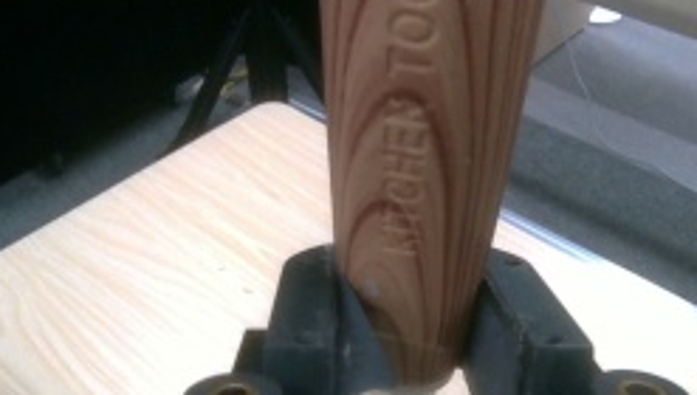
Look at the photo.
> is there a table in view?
Yes, there's a table.
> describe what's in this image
A dark two-fingered gripper is around a brown wood-grain handle with raised lettering, above a light wood-look table with grey carpet behind it.
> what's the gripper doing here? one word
Grasping
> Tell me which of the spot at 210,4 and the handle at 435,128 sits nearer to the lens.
The handle at 435,128
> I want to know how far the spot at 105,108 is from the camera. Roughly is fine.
1.4 m
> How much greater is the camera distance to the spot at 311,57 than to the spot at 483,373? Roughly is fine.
1.5 m
